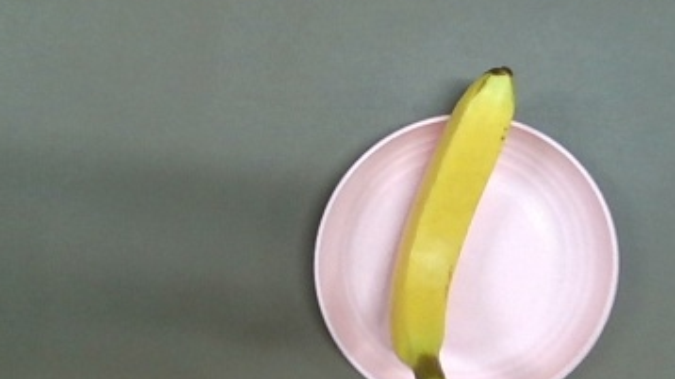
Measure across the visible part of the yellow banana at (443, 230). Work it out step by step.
Physical size ≈ 18.7 cm
Endpoints: (409, 369), (482, 76)
Apparent size = √((482 − 409)² + (369 − 76)²) = 302 px
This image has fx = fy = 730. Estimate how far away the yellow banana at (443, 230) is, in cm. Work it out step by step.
Distance = focal length × physical size ÷ apparent size = 730 × 18.7 ÷ 302 = 45.2 cm
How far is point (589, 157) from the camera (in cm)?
48.6
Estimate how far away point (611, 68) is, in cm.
47.8
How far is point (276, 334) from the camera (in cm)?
51.1
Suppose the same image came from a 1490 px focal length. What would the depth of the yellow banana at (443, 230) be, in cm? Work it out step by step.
Distance = focal length × physical size ÷ apparent size = 1490 × 18.7 ÷ 302 = 92.3 cm
